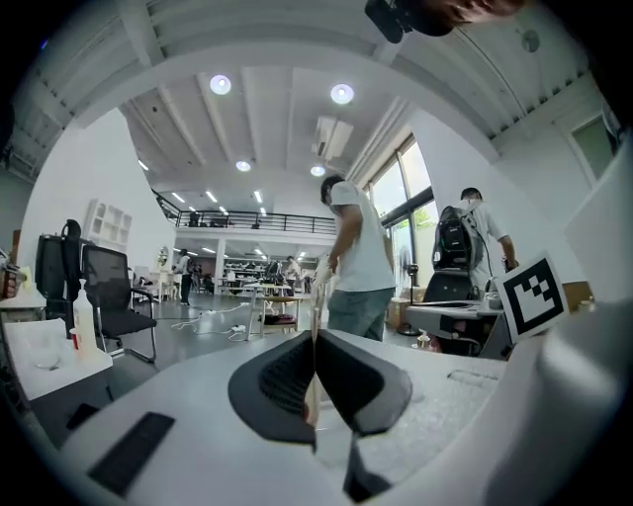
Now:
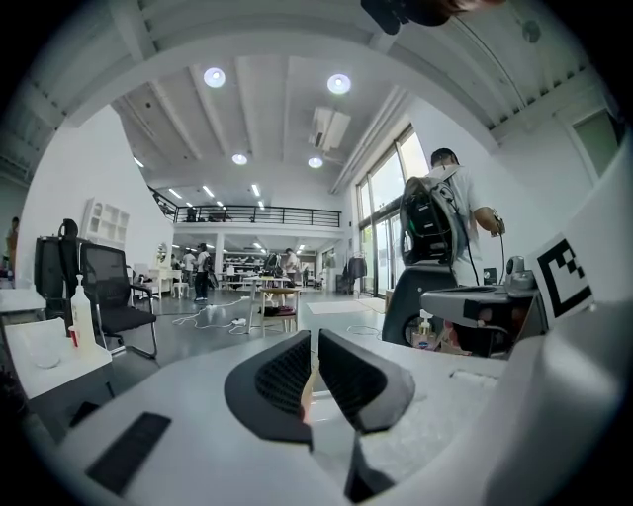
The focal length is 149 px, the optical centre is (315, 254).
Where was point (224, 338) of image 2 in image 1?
[223, 344]
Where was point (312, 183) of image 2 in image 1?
[313, 191]
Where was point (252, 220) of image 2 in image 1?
[254, 227]
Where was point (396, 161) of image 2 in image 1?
[397, 170]
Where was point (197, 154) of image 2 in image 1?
[201, 160]
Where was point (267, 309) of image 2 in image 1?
[267, 317]
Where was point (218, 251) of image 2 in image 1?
[219, 256]
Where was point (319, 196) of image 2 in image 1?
[321, 204]
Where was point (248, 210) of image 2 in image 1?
[250, 217]
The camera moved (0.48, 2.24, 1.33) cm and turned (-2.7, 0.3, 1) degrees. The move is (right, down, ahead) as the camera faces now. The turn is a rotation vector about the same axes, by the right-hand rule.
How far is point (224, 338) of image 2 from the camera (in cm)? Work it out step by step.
In image 1: (223, 344)
Lens distortion: too large to triangulate
Estimated depth ≈ 150.7 cm
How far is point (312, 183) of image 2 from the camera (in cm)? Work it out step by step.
In image 1: (313, 191)
Lens distortion: small
Without the rotation = (313, 191) rotated by (2.7, -0.3, -1) degrees = (311, 183)
Parallax in x = 311 − 312 = -1 px, too small to triangulate
Estimated depth ≈ 631.5 cm
